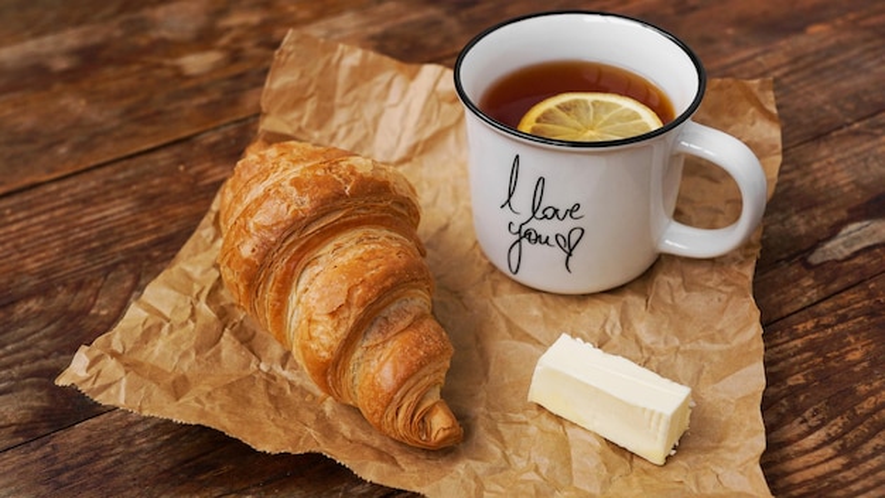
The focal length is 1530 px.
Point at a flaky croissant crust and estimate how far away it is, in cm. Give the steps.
Location: (341, 280)
Edges: (259, 145), (440, 447)
Apparent size = sqrt((440 - 259)^2 + (447 - 145)^2) = 352 px
Physical size ≈ 12.0 cm
Depth = focal length * physical size / apparent size = 1530 * 12.0 / 352 = 52.2 cm
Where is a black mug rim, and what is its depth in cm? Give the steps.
Location: (581, 143)
Edges: (454, 75), (703, 89)
Apparent size = sqrt((703 - 454)^2 + (89 - 75)^2) = 249 px
Physical size ≈ 8.6 cm
Depth = focal length * physical size / apparent size = 1530 * 8.6 / 249 = 52.8 cm
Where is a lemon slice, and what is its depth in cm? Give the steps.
Location: (588, 118)
Edges: (519, 122), (659, 118)
Apparent size = sqrt((659 - 519)^2 + (122 - 118)^2) = 140 px
Physical size ≈ 5.1 cm
Depth = focal length * physical size / apparent size = 1530 * 5.1 / 140 = 55.7 cm
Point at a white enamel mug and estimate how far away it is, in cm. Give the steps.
Location: (594, 181)
Edges: (470, 43), (718, 255)
Apparent size = sqrt((718 - 470)^2 + (255 - 43)^2) = 326 px
Physical size ≈ 11.9 cm
Depth = focal length * physical size / apparent size = 1530 * 11.9 / 326 = 55.8 cm
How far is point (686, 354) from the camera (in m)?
0.548
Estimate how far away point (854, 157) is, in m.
0.629
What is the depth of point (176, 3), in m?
0.761
